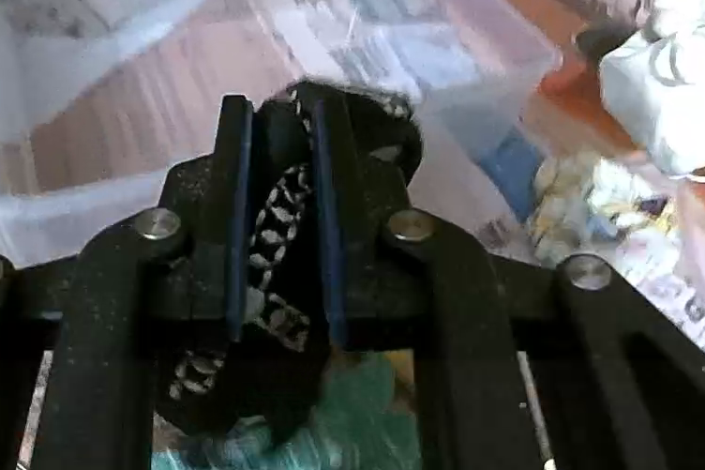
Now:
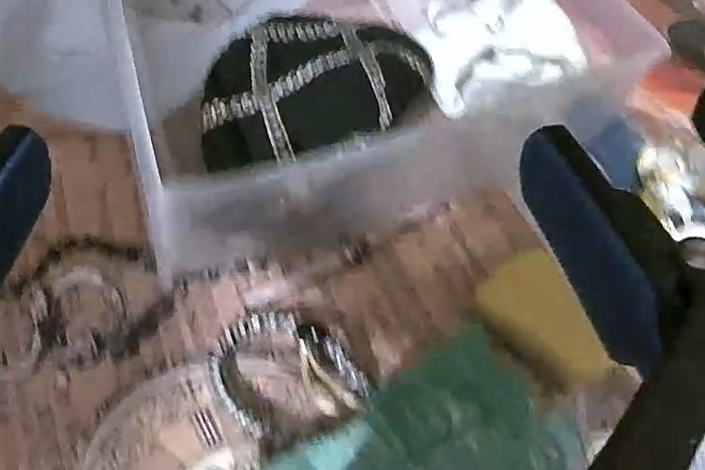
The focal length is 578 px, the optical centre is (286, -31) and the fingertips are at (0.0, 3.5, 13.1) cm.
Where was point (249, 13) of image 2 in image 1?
[129, 27]
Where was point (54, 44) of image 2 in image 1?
out of view
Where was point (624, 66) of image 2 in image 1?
[518, 76]
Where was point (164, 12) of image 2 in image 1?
[43, 27]
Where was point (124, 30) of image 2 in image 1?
out of view
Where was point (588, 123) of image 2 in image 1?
[480, 136]
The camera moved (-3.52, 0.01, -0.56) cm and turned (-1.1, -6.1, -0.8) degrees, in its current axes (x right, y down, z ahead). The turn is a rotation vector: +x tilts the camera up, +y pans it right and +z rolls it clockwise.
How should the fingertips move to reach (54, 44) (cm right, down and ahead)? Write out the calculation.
Match in image 1: out of view, so can't triangulate
Depth ≈ 29.2 cm
Right of the camera ≈ -12.5 cm
Down from the camera ≈ 4.0 cm
Offset = (right, down, depth) − fingertips = (-12.5, 4.0, 29.2) − (0.0, 3.5, 13.1) = (-12.5, 0.5, 16.1) cm
Between the fingers? no
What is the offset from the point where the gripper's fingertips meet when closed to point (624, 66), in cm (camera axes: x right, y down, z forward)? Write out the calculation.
Match in image 1: (518, 76)
Lens distortion: too large to triangulate
Depth ≈ 23.4 cm
Right of the camera ≈ 15.8 cm
Down from the camera ≈ 4.5 cm
Offset = (right, down, depth) − fingertips = (15.8, 4.5, 23.4) − (0.0, 3.5, 13.1) = (15.8, 1.0, 10.3) cm
Between the fingers? no
